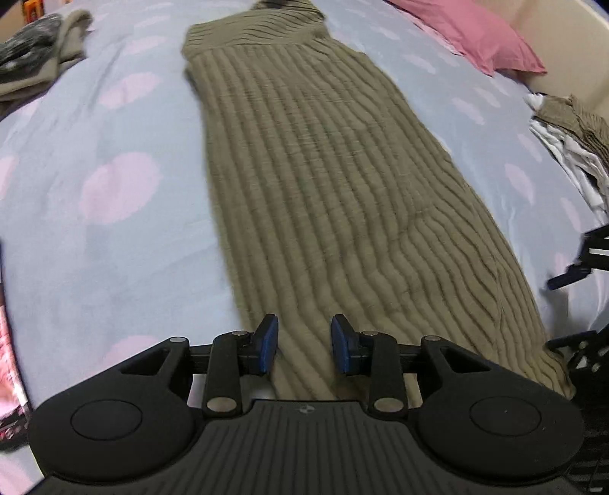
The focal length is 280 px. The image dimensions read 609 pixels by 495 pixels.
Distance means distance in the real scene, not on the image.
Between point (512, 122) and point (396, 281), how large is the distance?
0.490m

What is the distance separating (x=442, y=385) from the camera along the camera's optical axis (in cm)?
6.4

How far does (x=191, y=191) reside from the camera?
177mm

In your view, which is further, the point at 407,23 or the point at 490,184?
the point at 407,23

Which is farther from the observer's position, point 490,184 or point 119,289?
point 490,184

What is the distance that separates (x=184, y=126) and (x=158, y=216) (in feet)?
0.293

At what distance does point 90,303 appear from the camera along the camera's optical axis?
12.9cm

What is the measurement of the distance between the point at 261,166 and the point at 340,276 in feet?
0.281

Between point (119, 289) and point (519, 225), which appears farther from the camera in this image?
point (519, 225)

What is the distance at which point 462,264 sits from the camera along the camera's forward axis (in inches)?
7.15

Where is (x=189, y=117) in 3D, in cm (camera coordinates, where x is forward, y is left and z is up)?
(20.7, 10.0, 11.6)

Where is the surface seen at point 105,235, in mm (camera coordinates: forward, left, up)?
(149, 130, 12)

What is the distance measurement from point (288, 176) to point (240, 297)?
0.265 feet

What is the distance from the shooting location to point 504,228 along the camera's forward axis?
0.239 meters

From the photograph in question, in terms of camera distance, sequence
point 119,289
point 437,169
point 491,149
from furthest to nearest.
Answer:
point 491,149, point 437,169, point 119,289

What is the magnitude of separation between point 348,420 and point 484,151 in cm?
36.8

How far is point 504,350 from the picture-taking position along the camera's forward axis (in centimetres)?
16.7

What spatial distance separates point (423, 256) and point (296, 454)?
15.9cm

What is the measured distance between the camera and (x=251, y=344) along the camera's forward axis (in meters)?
0.102

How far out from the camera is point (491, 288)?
0.579 ft

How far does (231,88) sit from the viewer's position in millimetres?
196

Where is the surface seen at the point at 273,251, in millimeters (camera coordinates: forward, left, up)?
(161, 19, 2)

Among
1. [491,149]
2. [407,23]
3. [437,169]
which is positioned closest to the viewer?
[437,169]
